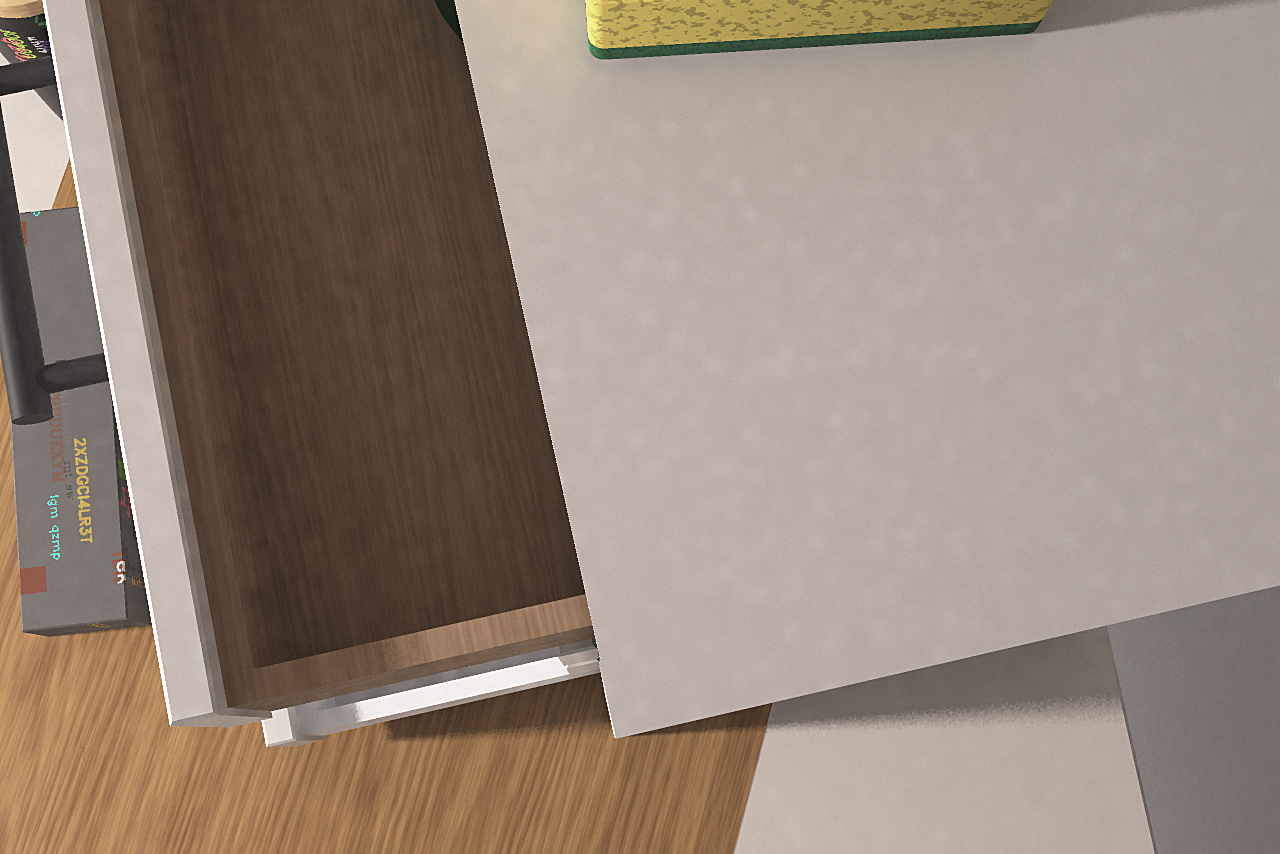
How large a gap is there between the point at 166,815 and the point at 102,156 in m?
0.404

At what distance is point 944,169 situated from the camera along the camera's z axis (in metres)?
0.418

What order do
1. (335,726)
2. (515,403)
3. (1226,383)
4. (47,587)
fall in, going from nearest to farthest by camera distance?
(1226,383) → (515,403) → (335,726) → (47,587)

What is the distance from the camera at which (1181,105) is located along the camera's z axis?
1.385 feet

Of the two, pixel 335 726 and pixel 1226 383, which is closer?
pixel 1226 383

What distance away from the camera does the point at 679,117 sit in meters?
0.420

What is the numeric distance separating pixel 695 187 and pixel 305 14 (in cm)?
16.5

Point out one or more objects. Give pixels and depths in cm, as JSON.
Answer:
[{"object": "box", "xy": [72, 461], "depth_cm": 74.2}]

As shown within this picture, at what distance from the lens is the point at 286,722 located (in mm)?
674

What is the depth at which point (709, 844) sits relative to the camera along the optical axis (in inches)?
29.66

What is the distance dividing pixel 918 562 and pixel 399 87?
0.222 m

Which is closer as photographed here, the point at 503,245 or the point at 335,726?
the point at 503,245

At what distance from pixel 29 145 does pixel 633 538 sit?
1.719ft

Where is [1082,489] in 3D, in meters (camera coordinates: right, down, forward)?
(0.106, 0.015, 0.404)

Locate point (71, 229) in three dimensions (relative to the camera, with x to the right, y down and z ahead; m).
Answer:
(-0.255, -0.089, 0.761)

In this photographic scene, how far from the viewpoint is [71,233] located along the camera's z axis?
76.0 cm

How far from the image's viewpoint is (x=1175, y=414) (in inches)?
16.06

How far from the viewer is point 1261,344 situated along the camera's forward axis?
41.1 cm
